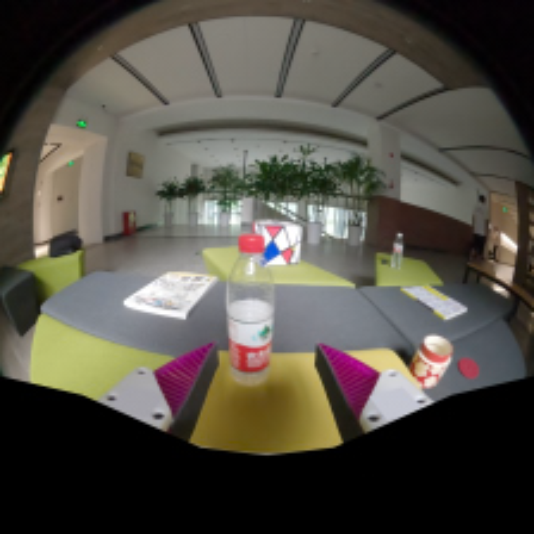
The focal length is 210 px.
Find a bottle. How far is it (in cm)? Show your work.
Location: (249, 287)
Opposite edges: (227, 309), (272, 309)
Apparent span = 272 - 227 = 45 px
Real span: about 5.8 cm
Distance from the camera = focal length * real span / apparent span = 210 * 5.8 / 45 = 27.1 cm
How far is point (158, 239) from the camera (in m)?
4.01
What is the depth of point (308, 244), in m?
4.02
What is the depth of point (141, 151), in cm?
429.5
